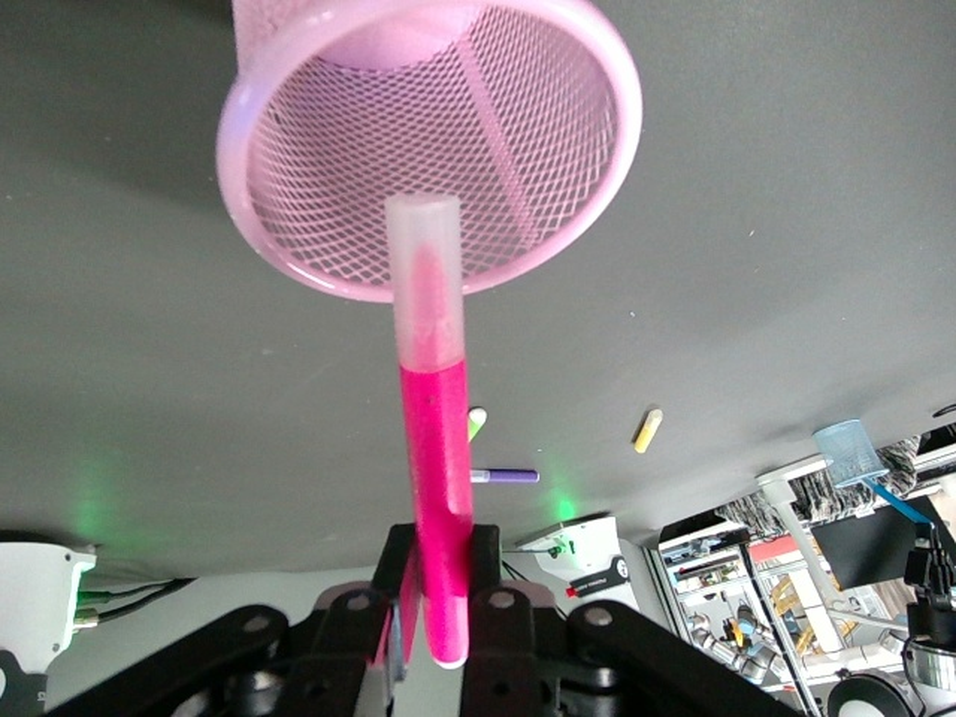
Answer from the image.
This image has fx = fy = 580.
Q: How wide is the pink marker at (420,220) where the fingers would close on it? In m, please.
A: 0.014 metres.
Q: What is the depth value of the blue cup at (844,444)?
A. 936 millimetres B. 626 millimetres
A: A
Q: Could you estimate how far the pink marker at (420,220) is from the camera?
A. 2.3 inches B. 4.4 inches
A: B
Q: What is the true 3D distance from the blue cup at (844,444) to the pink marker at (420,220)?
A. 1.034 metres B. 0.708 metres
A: A
